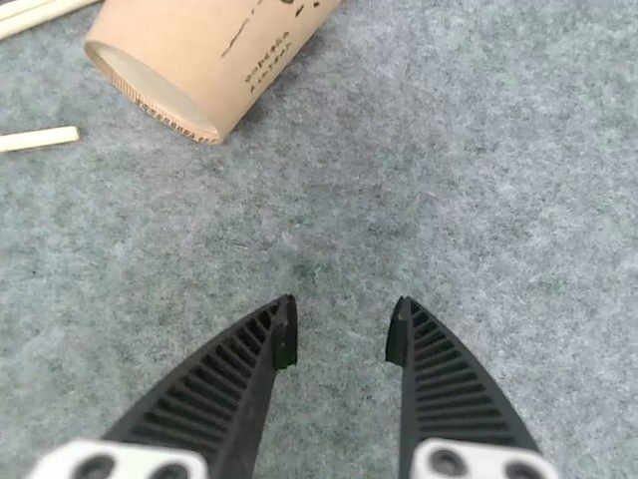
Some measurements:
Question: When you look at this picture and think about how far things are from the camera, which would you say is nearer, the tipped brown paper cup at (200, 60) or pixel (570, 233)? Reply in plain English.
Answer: Of the tipped brown paper cup at (200, 60) and pixel (570, 233), the camera is closer to the tipped brown paper cup at (200, 60).

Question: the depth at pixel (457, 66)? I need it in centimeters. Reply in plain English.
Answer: Pixel (457, 66) is at a depth of 20.9 cm.

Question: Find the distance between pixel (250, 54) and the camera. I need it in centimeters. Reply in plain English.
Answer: Relative to the camera, pixel (250, 54) sits at a depth of 14.9 cm.

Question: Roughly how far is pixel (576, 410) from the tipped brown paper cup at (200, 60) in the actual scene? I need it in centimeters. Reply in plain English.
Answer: A string stretched from pixel (576, 410) to the tipped brown paper cup at (200, 60) would measure 17.8 cm.

